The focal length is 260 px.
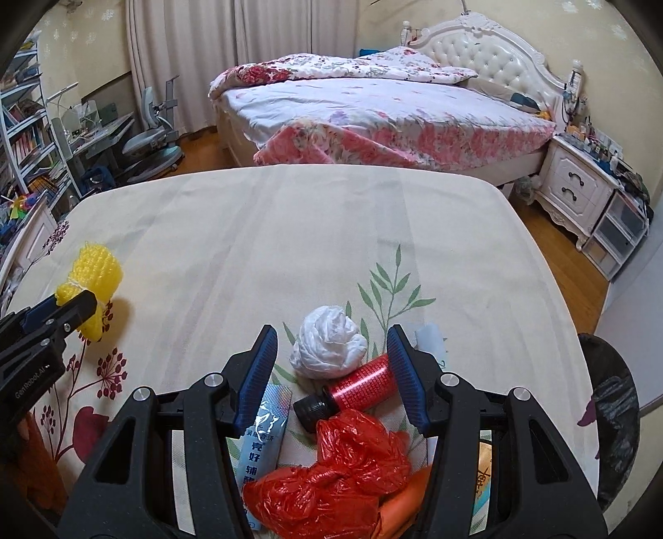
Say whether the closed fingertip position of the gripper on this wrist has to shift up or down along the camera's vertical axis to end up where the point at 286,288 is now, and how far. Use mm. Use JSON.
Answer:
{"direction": "up", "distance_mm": 21}

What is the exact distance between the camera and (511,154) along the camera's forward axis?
88.4 cm

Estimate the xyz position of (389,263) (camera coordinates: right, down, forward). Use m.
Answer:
(0.045, -0.003, 0.200)

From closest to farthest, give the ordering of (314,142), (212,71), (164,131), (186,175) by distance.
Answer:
(186,175)
(314,142)
(164,131)
(212,71)

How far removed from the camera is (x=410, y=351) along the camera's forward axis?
9.5cm

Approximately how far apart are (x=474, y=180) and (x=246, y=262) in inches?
11.86

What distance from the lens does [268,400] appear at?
0.130m

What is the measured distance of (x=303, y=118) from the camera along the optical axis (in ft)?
1.353

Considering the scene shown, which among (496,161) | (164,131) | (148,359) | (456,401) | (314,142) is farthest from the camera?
(164,131)

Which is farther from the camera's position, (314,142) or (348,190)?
(314,142)

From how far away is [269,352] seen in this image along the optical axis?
10.2 centimetres

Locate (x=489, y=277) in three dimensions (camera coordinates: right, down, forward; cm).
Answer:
(13.3, 0.8, 18.7)

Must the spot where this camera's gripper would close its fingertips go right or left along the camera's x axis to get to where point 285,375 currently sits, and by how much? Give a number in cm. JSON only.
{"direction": "left", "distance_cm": 3.0}

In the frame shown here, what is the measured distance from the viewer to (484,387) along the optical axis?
0.425ft

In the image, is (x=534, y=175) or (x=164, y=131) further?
(x=164, y=131)

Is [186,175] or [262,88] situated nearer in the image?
[186,175]

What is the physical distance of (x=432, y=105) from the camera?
685 millimetres

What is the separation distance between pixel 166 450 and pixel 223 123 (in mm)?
2082

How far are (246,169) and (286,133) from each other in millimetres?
148

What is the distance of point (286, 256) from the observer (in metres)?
0.207

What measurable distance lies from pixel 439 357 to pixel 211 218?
0.243 m

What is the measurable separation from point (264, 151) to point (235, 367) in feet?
1.385

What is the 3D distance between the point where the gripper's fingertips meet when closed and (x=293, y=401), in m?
0.047

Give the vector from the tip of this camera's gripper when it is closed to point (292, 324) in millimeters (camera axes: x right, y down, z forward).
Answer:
(-28, 2, 37)

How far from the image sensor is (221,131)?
1.708m

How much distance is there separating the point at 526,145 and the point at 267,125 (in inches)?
47.93

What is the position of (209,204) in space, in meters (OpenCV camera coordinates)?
(-0.140, -0.072, 0.262)
